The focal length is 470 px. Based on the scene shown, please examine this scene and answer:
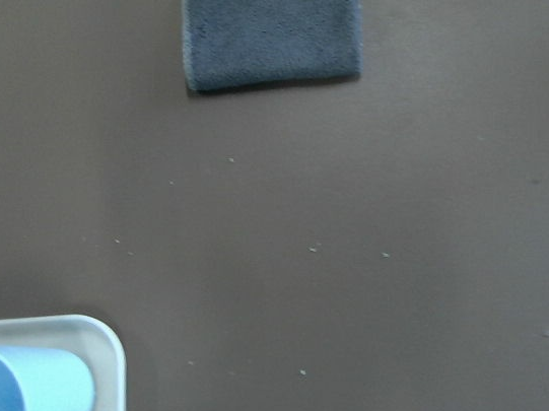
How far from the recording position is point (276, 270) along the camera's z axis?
30.7cm

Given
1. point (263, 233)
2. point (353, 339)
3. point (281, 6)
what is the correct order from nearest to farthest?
point (353, 339), point (263, 233), point (281, 6)

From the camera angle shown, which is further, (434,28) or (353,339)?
(434,28)

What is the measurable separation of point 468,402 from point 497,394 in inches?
0.71

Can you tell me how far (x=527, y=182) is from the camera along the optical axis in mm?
296

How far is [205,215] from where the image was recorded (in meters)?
0.321

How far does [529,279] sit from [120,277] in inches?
10.40

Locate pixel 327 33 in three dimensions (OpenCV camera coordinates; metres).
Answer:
(0.036, -0.117, 0.324)

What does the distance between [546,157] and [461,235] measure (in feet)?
0.245

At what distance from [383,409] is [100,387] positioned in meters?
0.181

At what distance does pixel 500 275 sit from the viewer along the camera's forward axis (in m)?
0.287

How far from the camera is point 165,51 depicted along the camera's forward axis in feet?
1.153

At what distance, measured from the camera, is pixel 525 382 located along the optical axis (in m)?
0.273

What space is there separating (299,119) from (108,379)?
0.215m

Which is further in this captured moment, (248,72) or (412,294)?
(248,72)

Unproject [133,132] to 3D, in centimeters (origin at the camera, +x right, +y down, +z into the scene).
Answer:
(-10.2, -5.3, 34.2)

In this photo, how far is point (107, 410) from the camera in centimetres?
30.2

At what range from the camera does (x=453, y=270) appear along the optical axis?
291 mm

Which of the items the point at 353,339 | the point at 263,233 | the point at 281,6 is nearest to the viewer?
the point at 353,339

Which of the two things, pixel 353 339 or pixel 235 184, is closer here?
pixel 353 339

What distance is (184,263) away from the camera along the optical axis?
317 millimetres

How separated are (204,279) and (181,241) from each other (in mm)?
31

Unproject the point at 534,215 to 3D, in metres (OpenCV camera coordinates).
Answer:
(0.163, 0.006, 0.291)
